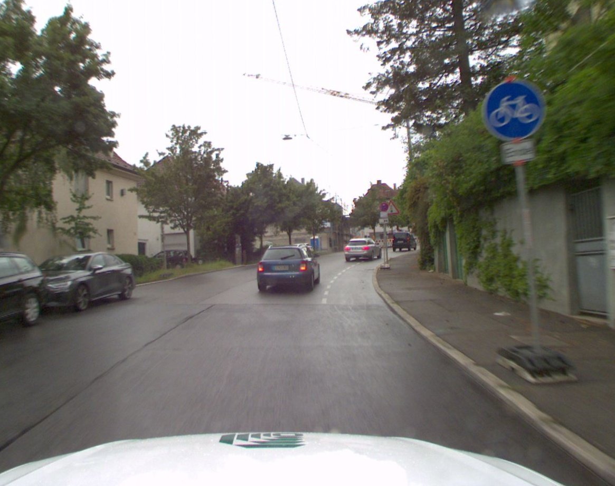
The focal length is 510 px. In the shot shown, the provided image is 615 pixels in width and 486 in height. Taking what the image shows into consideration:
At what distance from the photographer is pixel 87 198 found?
2460cm

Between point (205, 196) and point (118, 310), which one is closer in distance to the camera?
point (118, 310)

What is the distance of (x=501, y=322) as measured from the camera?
842 cm

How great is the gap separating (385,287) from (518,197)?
5574 millimetres

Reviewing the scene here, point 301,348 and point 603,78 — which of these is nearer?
point 603,78

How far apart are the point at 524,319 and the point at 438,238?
492 inches

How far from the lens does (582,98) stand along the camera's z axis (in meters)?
6.39

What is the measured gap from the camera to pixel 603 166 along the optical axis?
717 centimetres

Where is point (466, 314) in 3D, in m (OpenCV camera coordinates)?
(2.75, 1.25, 9.48)

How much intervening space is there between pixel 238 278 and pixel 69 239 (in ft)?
36.2

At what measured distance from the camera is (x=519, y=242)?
10.9 metres

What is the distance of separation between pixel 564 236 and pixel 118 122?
10.7 m

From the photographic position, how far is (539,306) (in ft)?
32.3

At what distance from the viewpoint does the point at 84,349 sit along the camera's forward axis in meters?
7.16

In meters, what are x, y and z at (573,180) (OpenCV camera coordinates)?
(4.30, -1.02, 8.97)

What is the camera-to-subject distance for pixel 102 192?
2908 cm

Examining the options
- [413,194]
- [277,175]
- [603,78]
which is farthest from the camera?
[277,175]

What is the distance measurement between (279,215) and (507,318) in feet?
103

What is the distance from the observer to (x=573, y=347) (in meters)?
6.52

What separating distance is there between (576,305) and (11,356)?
8723 mm

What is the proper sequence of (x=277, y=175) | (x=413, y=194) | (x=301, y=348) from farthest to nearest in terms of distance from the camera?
(x=277, y=175) > (x=413, y=194) > (x=301, y=348)

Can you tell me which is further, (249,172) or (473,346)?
(249,172)

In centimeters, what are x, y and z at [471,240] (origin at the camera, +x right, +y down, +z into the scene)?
(407, -5, 1354)
